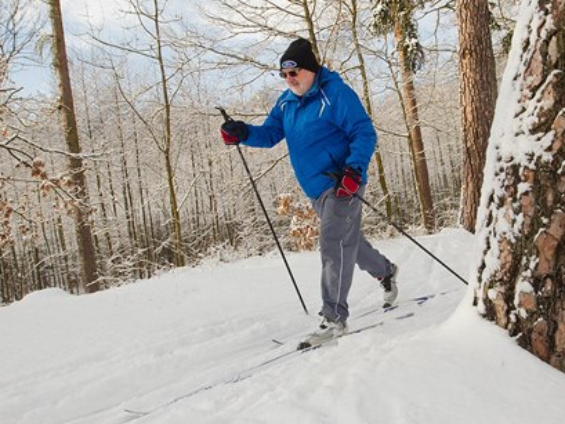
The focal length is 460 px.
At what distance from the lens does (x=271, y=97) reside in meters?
11.9

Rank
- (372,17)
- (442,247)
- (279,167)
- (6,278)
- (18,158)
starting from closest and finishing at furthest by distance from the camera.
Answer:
(442,247) → (18,158) → (372,17) → (279,167) → (6,278)

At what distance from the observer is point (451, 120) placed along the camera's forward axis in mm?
15227

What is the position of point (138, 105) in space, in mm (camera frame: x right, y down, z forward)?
(-4625, -3475, 15578)

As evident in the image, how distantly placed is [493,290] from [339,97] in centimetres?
162

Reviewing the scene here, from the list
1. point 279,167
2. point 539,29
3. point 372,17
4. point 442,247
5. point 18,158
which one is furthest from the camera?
point 279,167

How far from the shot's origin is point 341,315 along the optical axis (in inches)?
119

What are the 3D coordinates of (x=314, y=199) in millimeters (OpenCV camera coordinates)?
(228, -88, 3193)

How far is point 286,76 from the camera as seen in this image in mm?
3049

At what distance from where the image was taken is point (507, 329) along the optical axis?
178 cm

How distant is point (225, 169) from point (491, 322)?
17083mm

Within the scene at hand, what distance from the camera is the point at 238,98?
12.6 m

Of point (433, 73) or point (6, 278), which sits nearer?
point (433, 73)

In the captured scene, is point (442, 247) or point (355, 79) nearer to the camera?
point (442, 247)

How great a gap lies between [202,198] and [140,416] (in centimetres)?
3696

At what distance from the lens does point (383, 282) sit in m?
3.67

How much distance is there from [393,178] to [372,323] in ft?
140

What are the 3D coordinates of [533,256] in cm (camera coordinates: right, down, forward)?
(99, 17, 170)

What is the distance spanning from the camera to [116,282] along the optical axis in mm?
18802

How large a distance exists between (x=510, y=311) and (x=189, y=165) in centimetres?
3156

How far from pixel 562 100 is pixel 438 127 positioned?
11.4m

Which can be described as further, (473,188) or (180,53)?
(180,53)

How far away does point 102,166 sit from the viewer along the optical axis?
27.1 meters
